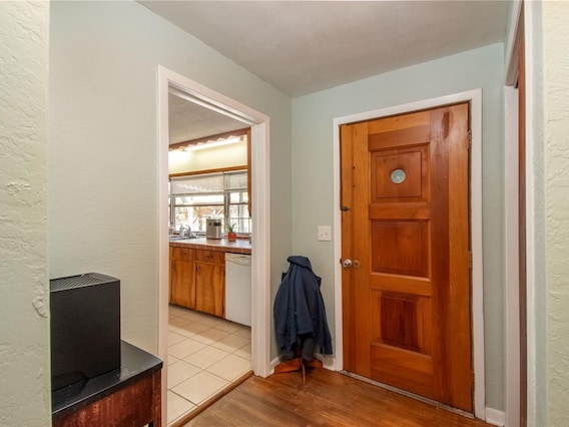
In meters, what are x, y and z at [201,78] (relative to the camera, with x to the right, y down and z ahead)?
(-0.50, -0.82, 1.75)

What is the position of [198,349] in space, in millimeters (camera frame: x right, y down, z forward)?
(-791, 1261, 2697)

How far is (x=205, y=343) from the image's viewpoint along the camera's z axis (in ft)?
9.24

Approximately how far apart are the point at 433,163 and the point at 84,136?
1.94 meters

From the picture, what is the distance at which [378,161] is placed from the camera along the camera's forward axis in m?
2.08

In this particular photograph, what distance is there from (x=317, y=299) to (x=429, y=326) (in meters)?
0.80

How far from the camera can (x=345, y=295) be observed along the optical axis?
222 centimetres

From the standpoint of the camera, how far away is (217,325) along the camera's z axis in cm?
327

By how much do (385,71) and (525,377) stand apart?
1941 millimetres

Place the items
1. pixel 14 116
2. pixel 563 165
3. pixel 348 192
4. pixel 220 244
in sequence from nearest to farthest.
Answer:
pixel 14 116 < pixel 563 165 < pixel 348 192 < pixel 220 244

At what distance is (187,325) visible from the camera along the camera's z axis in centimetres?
329

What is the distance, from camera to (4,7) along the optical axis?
0.51 meters

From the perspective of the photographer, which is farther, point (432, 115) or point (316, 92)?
point (316, 92)

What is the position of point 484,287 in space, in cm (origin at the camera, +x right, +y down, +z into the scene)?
(124, 46, 172)

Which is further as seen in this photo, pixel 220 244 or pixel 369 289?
pixel 220 244

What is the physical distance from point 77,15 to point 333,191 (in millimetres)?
1753

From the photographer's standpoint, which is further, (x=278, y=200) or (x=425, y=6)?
(x=278, y=200)

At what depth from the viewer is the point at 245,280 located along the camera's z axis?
120 inches

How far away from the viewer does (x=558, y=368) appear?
619mm

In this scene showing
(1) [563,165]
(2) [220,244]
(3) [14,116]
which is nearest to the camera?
(3) [14,116]

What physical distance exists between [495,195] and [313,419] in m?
1.75

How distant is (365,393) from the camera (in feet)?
6.47

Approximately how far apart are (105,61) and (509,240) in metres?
2.24
